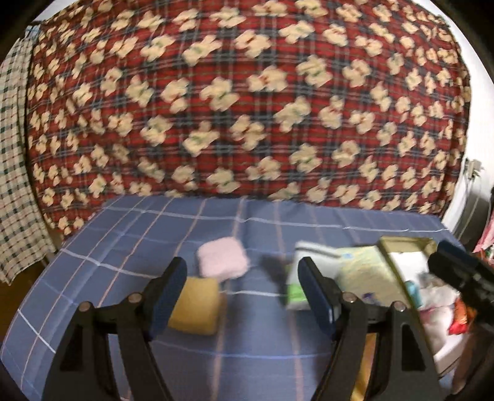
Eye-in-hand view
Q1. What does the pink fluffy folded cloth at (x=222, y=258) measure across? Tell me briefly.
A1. 0.073 m, roughly.

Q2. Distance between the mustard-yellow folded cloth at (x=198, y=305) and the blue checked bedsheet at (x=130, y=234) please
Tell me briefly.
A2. Looks like 0.237 m.

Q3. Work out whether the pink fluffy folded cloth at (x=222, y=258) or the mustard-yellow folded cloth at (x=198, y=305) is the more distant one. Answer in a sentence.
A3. The pink fluffy folded cloth sits farther back.

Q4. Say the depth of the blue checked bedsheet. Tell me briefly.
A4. 0.331 m.

